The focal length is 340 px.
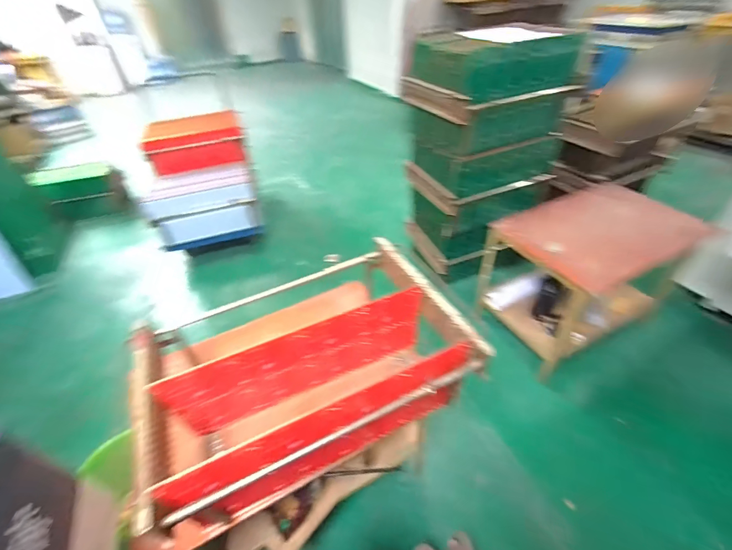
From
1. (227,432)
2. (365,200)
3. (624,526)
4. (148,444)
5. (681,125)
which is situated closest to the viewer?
(148,444)

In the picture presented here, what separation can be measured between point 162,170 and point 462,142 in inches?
68.61

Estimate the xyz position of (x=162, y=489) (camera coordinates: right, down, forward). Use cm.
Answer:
(-27.5, 29.0, 45.8)

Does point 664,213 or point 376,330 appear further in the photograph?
point 664,213

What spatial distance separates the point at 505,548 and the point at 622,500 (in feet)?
1.658

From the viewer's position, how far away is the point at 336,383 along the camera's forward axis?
82.4cm

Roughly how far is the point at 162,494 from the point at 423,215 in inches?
59.36

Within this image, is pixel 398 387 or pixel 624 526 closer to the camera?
pixel 398 387

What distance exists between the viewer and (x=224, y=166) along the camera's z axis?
2060 mm

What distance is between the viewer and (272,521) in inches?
33.60

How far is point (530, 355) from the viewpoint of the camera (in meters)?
1.427

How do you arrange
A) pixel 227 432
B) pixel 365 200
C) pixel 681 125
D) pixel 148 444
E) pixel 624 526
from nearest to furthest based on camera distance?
pixel 148 444 → pixel 227 432 → pixel 624 526 → pixel 681 125 → pixel 365 200

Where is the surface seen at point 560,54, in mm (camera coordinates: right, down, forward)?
(679, -768, 1184)

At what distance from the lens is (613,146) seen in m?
1.523

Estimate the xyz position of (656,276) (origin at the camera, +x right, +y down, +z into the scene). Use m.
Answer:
(1.259, 0.008, 1.468)

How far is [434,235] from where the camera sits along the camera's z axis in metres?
1.640

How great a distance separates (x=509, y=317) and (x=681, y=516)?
2.533 feet

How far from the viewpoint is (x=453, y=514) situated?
1015 mm

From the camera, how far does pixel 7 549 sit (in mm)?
387

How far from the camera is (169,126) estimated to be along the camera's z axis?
1998 mm

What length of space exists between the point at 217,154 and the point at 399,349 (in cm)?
178.7

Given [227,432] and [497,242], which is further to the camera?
[497,242]

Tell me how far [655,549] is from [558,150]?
1.420 m
